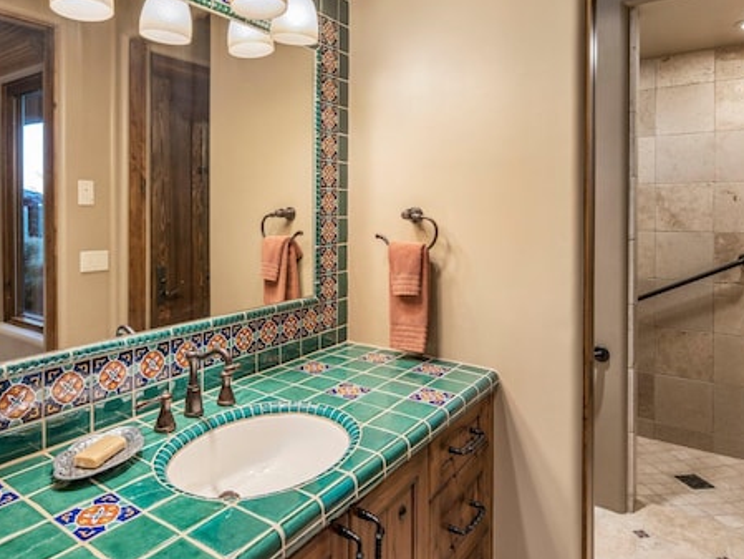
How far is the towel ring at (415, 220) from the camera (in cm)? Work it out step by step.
Edge pixels: (375, 235), (437, 242)
True span ≈ 20.6 cm
Span in pixels = √((437 − 375)² + (242 − 235)²) = 62 px
Focal length ≈ 510 px
Depth = focal length × true span ÷ span in pixels = 510 × 20.6 ÷ 62 = 169.5 cm
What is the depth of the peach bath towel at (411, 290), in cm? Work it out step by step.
Edge pixels: (408, 242), (410, 353)
True span ≈ 35.0 cm
Span in pixels = √((410 − 408)² + (353 − 242)²) = 111 px
Depth = focal length × true span ÷ span in pixels = 510 × 35.0 ÷ 111 = 160.8 cm
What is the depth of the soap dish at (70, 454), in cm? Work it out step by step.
Edge pixels: (51, 470), (144, 439)
True span ≈ 17.8 cm
Span in pixels = √((144 − 51)² + (470 − 439)²) = 98 px
Depth = focal length × true span ÷ span in pixels = 510 × 17.8 ÷ 98 = 92.6 cm
